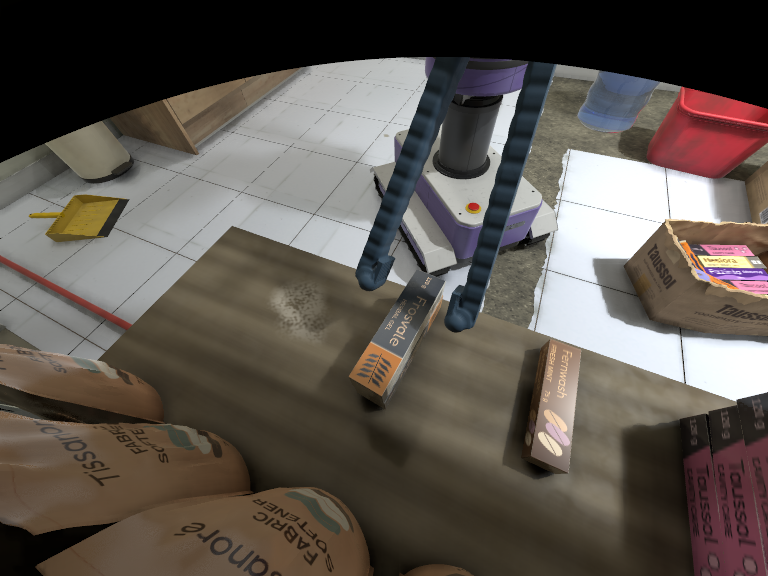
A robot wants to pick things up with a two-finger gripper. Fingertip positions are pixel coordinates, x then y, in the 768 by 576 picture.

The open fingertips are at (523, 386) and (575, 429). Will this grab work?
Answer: Yes

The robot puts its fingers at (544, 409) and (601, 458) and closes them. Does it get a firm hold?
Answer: No

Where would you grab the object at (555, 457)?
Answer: [[519, 379], [580, 427]]

